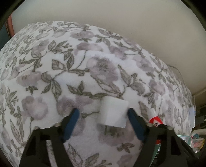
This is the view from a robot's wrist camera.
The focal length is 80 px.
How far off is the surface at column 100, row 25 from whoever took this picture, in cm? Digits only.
25.1
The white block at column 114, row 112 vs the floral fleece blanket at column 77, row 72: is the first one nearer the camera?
Yes
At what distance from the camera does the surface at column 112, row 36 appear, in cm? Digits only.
22.7
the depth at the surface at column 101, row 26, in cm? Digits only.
25.5
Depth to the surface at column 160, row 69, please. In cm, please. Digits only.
22.0
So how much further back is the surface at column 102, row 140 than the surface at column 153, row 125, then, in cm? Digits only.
4.2
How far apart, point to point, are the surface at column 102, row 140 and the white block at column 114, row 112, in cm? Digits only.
5.5
